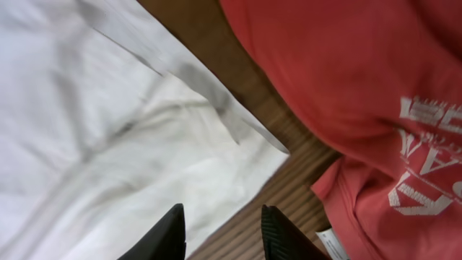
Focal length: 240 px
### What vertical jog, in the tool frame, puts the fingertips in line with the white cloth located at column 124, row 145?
Down: 3.0 centimeters.

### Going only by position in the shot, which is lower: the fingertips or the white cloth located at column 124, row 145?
The fingertips.

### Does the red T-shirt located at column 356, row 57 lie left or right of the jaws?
Right.

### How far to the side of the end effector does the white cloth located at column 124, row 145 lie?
Left: 9.5 centimeters.

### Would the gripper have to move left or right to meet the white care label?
Right.

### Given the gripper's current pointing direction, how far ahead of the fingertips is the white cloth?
11.4 centimeters.

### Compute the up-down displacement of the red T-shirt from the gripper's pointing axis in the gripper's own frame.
Up: 4.9 centimeters.

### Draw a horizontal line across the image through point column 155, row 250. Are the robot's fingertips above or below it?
Above.

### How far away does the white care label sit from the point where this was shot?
19.8 centimeters.

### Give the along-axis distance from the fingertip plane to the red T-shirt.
10.1 centimeters.

